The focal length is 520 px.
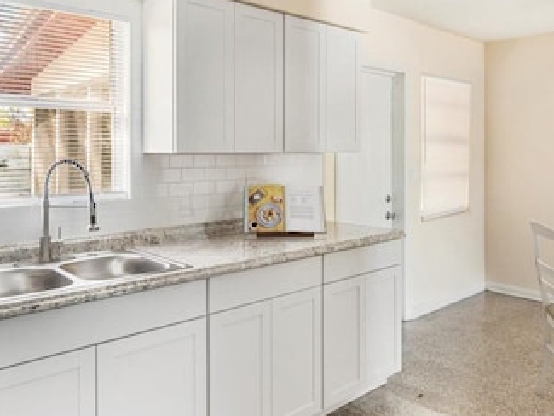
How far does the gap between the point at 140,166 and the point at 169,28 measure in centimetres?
74

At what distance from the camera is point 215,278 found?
2.27 m

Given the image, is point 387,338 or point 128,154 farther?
point 387,338

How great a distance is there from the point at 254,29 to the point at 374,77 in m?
1.71

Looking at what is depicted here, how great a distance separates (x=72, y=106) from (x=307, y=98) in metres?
1.33

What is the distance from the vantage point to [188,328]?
217cm

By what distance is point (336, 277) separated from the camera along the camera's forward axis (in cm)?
283

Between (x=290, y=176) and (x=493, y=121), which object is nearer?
(x=290, y=176)

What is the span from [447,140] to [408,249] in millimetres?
1172

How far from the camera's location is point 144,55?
2697mm

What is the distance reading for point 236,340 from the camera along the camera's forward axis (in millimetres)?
2358

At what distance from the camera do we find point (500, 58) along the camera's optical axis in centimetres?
524

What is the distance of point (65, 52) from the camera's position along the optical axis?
247 cm

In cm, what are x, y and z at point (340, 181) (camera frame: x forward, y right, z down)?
(394, 46, -21)

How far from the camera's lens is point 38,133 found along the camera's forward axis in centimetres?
242

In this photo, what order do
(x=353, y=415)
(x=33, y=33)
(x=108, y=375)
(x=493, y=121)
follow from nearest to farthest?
(x=108, y=375) → (x=33, y=33) → (x=353, y=415) → (x=493, y=121)

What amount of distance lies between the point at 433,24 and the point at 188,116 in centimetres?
296

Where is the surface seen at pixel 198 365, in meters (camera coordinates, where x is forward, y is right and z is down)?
(2.23, -0.33, 0.65)

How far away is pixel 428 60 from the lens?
463cm

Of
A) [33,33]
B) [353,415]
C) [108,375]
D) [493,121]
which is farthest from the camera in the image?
[493,121]

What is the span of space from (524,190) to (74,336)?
4.62m

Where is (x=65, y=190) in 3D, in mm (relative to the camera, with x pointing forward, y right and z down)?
(2528, -1045, -92)

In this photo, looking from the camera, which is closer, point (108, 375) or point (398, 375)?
point (108, 375)
